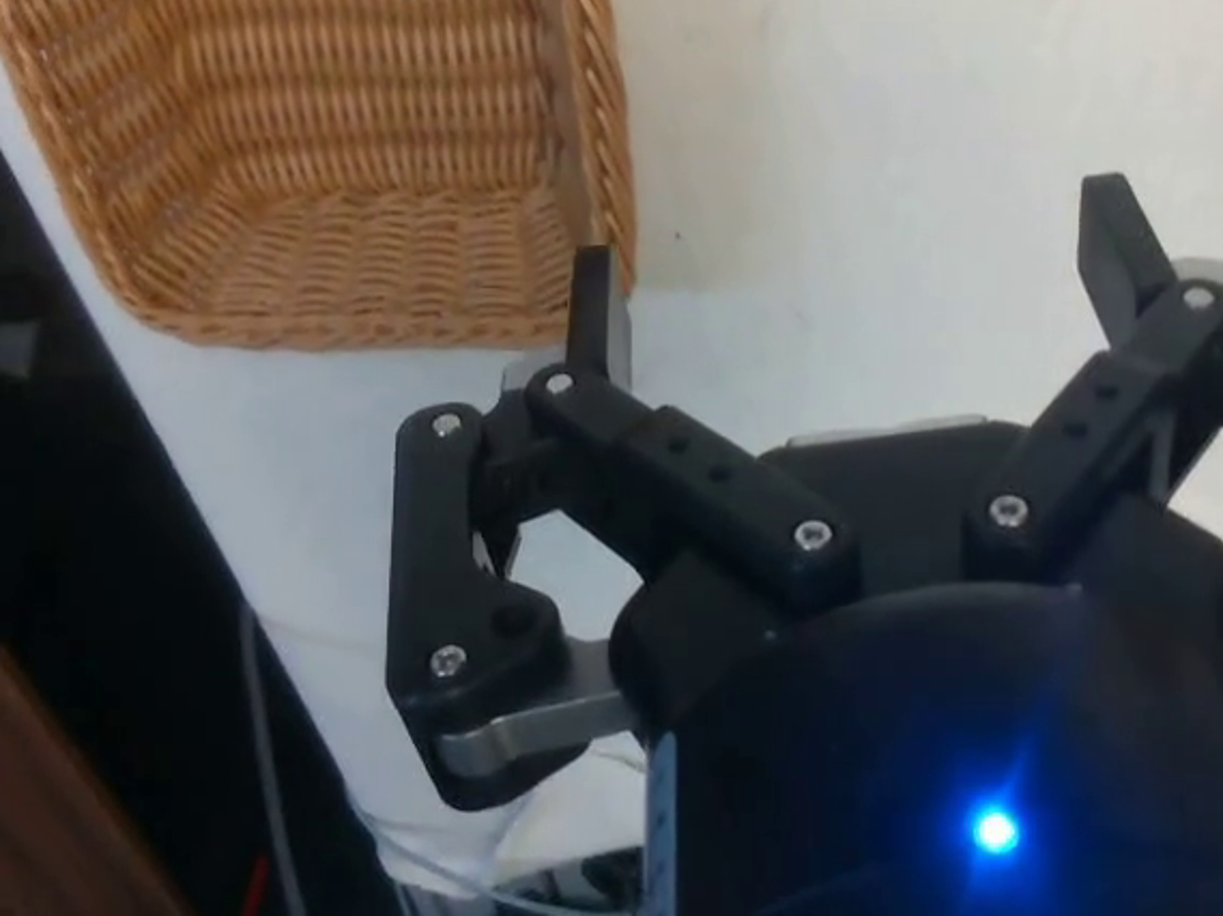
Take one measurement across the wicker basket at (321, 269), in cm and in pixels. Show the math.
True size ≈ 19.8 cm
Edge pixels: (26, 117), (626, 117)
Size in the image = 626 - 26 = 600 px
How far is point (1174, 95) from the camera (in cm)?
46.7
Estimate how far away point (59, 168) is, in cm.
44.8
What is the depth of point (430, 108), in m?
0.48
